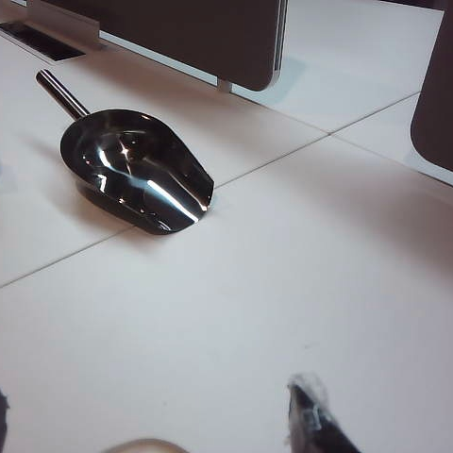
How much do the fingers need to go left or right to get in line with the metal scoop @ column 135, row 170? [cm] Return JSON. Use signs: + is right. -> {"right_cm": -5.4}
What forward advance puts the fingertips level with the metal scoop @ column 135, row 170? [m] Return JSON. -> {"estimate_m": 0.344}
